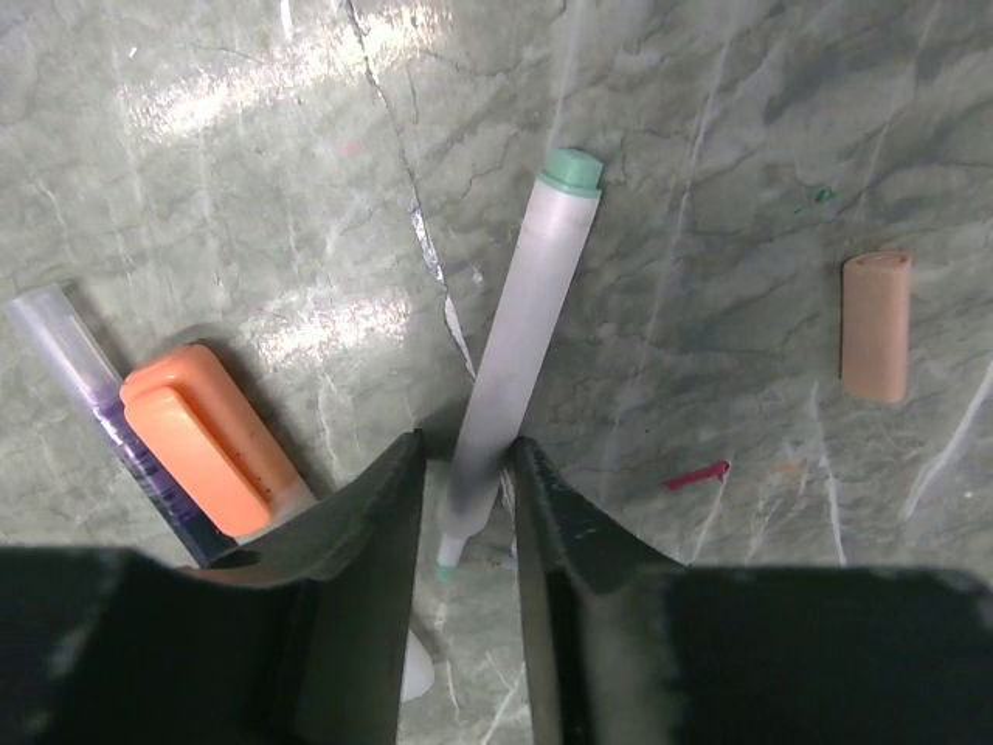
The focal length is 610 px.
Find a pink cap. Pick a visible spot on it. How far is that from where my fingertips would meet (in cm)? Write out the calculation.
Where the fingertips would meet: pixel (470, 448), depth ≈ 14.9 cm
Pink cap: pixel (877, 326), depth ≈ 12.6 cm
Ahead = object depth - fingertip depth = 12.6 - 14.9 = -2.3 cm
Right of the fingertips ≈ 8.6 cm
Down from the fingertips ≈ -2.8 cm
Distance = √(ahead² + right² + down²) = √((-2.3)² + 8.6² + (-2.8)²) = 9.3 cm
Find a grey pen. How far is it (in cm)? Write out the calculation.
Location: (525, 318)
Edge pixels: (484, 350), (539, 368)
Size in the image = √((539 - 484)² + (368 - 350)²) = 58 px
Physical size ≈ 1.3 cm
Depth = focal length · physical size / size in the image = 610 · 1.3 / 58 = 13.7 cm
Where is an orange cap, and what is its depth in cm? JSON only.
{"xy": [210, 443], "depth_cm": 13.5}
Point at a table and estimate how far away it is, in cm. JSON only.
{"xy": [745, 142], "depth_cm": 11.9}
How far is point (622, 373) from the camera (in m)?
0.142
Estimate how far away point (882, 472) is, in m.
0.150
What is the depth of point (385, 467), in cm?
11.7
